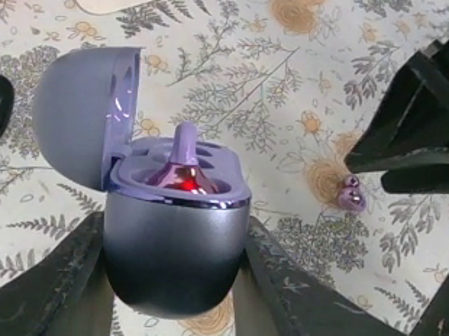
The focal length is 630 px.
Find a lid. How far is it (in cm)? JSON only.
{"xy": [86, 91], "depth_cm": 10.8}
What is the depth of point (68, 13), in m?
0.482
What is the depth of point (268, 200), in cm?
44.8
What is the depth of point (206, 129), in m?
0.464
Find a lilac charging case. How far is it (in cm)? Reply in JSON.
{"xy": [175, 231], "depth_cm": 10.8}
